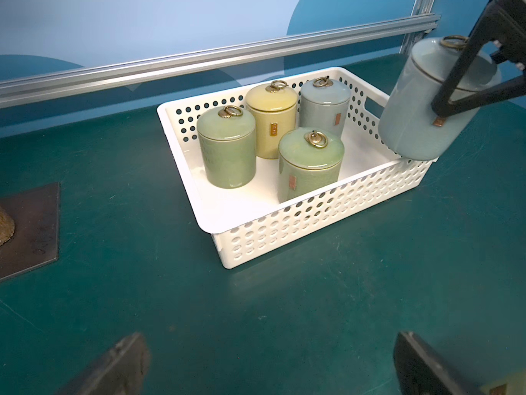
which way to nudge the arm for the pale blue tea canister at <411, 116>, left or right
Right.
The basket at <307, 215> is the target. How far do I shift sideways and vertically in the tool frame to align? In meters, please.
Right: 0.040 m / down: 0.066 m.
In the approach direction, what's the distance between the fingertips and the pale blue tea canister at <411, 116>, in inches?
~7.7 in.
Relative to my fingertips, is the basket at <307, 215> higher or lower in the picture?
Higher.
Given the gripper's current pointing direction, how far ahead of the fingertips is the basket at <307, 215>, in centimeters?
~18.5 cm.
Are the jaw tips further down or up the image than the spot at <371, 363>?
Up.
